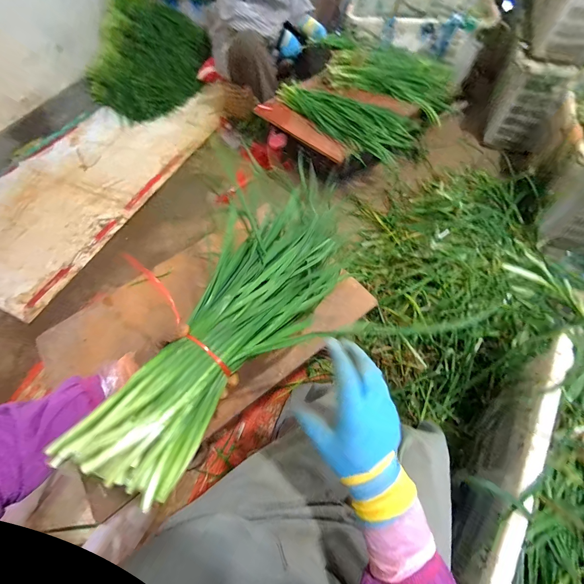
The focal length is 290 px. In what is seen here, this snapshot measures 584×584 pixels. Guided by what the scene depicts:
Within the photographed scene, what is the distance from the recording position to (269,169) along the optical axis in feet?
4.733

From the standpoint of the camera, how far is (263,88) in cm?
123.8

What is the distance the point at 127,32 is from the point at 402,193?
194.0cm

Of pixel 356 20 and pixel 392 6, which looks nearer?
pixel 356 20

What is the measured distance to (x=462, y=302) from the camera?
78.6 centimetres

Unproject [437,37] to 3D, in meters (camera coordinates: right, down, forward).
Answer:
(0.670, -1.176, 1.318)

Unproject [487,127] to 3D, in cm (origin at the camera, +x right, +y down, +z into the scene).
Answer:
(91.2, -76.4, 132.7)

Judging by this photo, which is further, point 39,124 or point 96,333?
point 39,124

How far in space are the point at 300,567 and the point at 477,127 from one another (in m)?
1.762

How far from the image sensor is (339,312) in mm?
632

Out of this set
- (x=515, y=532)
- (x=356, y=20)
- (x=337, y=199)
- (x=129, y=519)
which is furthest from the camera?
(x=356, y=20)

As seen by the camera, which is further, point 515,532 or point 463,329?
point 463,329

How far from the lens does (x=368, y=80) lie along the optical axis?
1146 millimetres

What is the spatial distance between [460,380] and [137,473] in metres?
0.762

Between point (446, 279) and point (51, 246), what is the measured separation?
1.521 meters

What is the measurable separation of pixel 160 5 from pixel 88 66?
58.3cm

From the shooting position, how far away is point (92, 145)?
157.4 centimetres

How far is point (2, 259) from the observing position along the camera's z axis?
119.9 cm

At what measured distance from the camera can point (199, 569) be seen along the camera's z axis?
0.266 m

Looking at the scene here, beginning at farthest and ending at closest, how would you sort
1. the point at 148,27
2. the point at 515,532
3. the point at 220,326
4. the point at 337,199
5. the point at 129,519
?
the point at 148,27, the point at 337,199, the point at 129,519, the point at 515,532, the point at 220,326

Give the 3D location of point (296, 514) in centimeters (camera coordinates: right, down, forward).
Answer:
(0.5, 29.2, 37.3)

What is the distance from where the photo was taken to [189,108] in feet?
5.822

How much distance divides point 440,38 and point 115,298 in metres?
1.742
